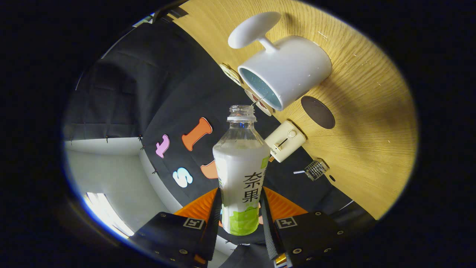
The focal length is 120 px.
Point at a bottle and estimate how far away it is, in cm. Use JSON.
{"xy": [242, 148], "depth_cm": 9.8}
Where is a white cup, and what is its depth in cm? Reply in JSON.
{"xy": [288, 68], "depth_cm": 7.8}
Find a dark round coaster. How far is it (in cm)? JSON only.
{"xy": [316, 110], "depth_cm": 19.2}
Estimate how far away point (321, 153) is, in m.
0.367
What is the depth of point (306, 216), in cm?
6.4
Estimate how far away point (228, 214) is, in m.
0.116
